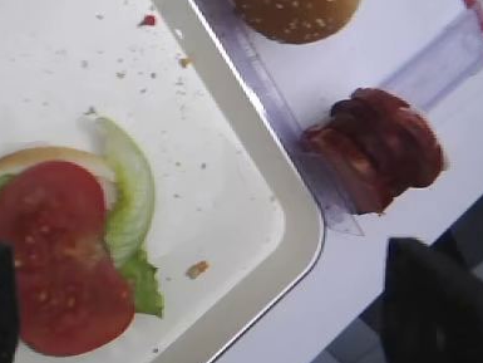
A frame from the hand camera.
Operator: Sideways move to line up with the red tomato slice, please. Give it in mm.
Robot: Measured sideways from the fingers, the position of the red tomato slice is 64 mm to the left.
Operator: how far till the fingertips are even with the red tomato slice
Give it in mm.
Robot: Moving straight along its axis, the tool tip reaches the level of the red tomato slice after 138 mm.
